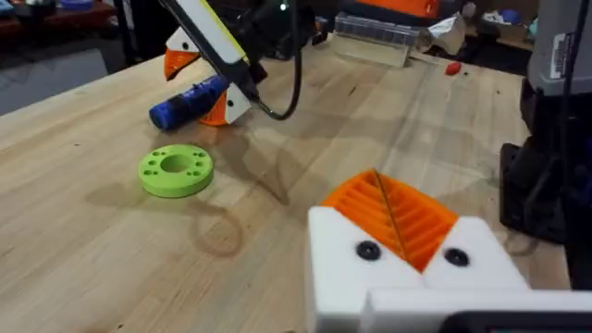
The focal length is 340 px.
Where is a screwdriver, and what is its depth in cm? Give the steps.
Pixel: (190, 102)
Opposite edges: (184, 92), (198, 118)
Span in pixels = √((198 − 184)² + (118 − 92)²) = 30 px
Actual span ≈ 4.5 cm
Distance from the camera = focal length × actual span ÷ span in pixels = 340 × 4.5 ÷ 30 = 51.0 cm
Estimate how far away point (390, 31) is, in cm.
77.0
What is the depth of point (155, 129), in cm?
51.8
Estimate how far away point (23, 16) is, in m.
1.163
